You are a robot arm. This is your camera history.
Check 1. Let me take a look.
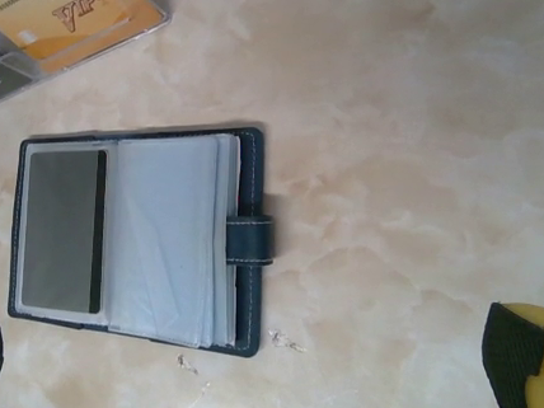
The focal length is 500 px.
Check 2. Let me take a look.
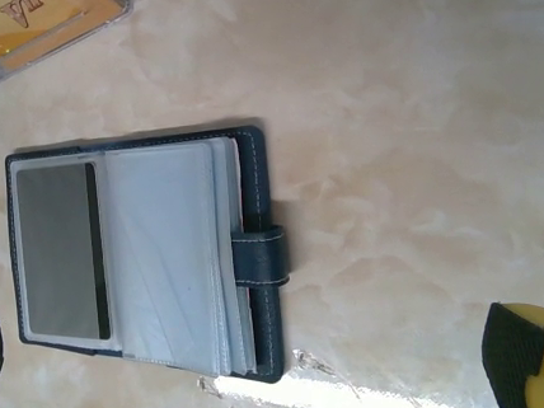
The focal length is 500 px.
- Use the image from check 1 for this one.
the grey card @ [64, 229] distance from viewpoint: 27.0 cm
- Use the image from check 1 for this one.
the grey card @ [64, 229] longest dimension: 8.4 cm
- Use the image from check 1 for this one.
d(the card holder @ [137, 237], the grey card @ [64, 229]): 5.0 cm
